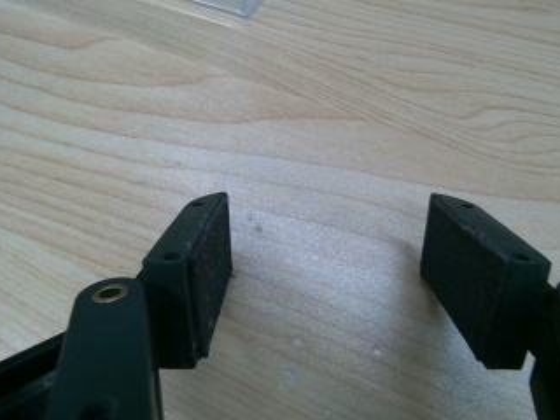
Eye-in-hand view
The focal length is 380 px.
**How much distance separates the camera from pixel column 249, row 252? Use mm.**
113 mm.

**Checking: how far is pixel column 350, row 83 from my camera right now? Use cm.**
The camera is 14.5 cm from pixel column 350, row 83.

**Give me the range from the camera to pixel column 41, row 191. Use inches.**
4.9 in or so.

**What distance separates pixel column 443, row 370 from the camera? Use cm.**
Roughly 9.5 cm.

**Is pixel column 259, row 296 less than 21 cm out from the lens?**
Yes

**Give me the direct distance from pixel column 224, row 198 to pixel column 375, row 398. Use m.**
About 0.062 m.

